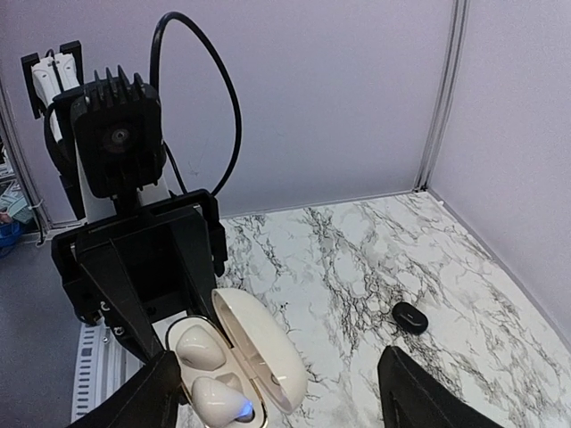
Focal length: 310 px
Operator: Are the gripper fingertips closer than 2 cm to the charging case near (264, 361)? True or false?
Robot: True.
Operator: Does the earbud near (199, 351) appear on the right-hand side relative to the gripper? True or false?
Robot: False.
